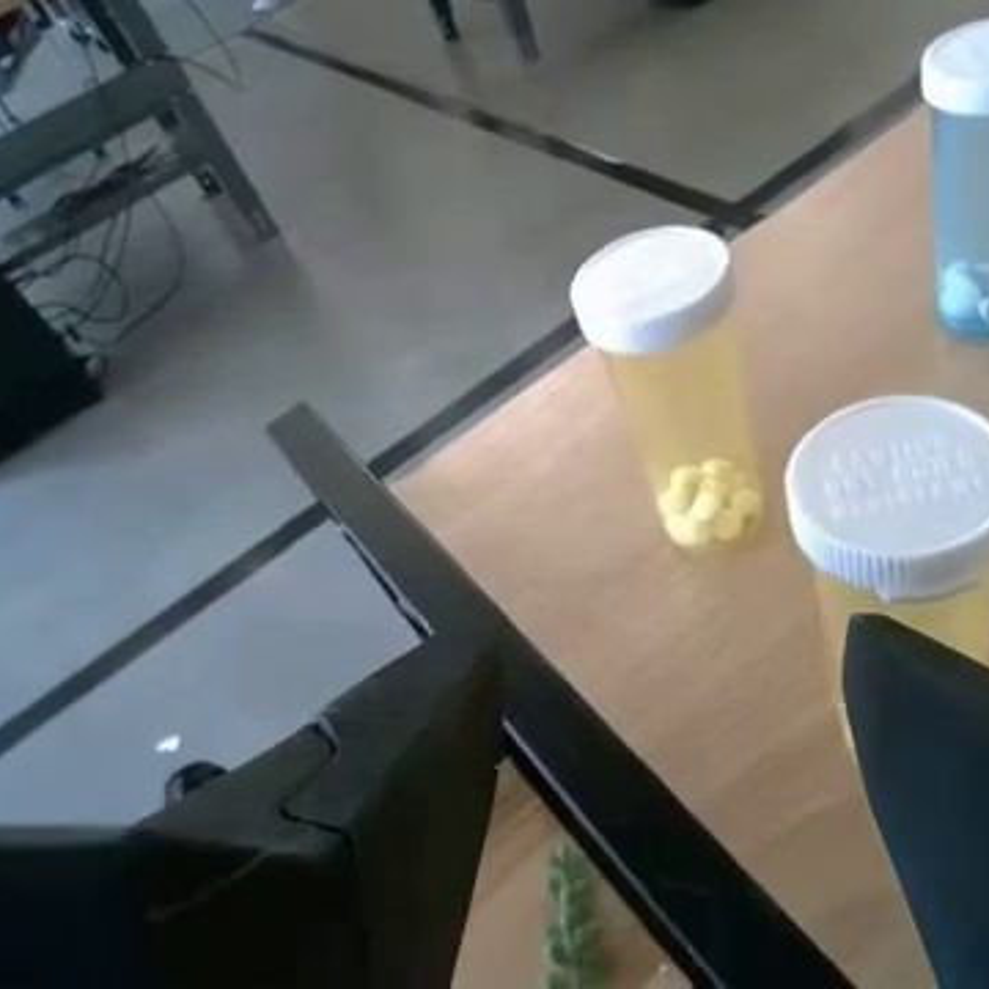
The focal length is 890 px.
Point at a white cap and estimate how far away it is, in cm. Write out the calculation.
Position in the image: (907, 465)
Endpoints: (903, 396), (903, 597)
Size in pixels = 597 - 396 = 201 px
Real size ≈ 2.6 cm
Depth = focal length · real size / size in pixels = 890 · 2.6 / 201 = 11.5 cm
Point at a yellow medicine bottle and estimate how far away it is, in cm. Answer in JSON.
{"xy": [649, 292], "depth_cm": 14.5}
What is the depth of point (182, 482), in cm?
199.7
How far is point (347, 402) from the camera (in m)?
2.016
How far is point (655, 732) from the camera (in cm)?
16.3
